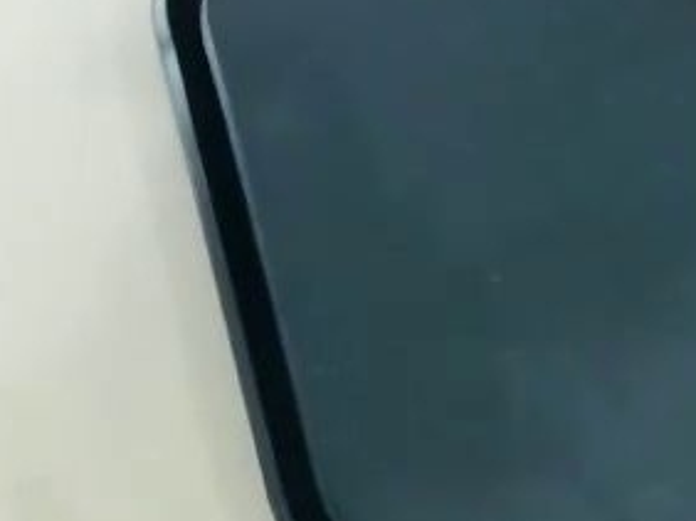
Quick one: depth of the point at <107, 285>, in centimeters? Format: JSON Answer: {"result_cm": 27.3}
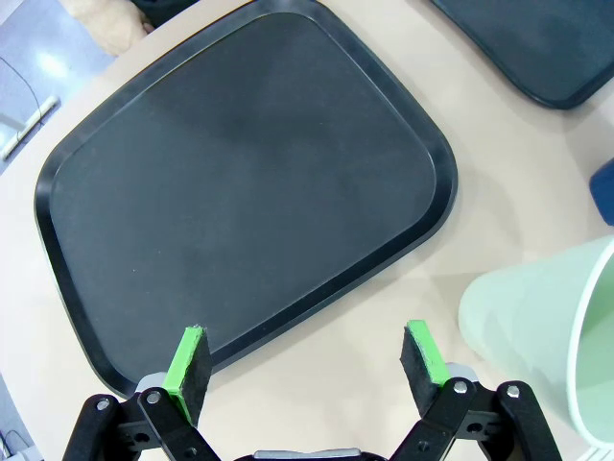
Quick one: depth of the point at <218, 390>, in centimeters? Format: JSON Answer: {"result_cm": 24.9}
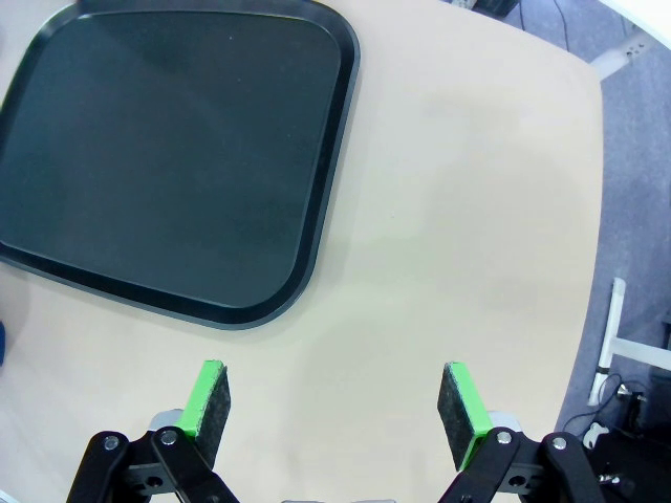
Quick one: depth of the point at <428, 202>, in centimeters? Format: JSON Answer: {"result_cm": 28.2}
